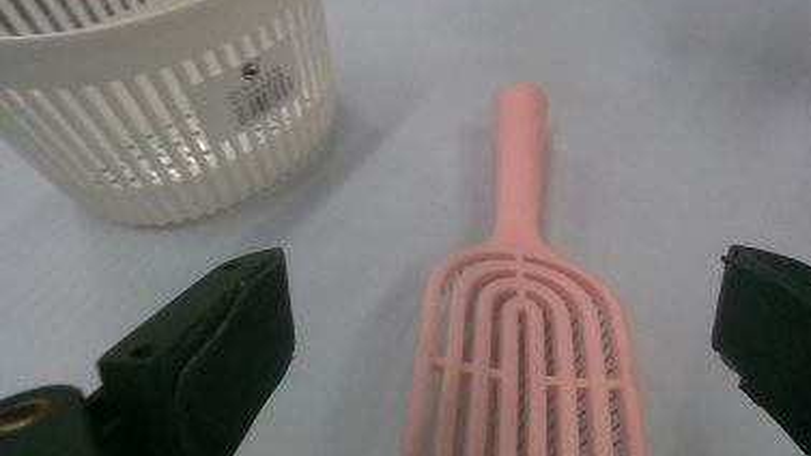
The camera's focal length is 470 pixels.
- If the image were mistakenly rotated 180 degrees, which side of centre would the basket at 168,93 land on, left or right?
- Right
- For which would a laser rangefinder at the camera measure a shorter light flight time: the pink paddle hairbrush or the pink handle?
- The pink paddle hairbrush
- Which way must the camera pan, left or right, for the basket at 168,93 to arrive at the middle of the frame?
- Left
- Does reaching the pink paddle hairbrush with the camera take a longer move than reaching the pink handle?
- No
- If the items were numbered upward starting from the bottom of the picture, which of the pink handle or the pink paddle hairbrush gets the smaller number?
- The pink paddle hairbrush
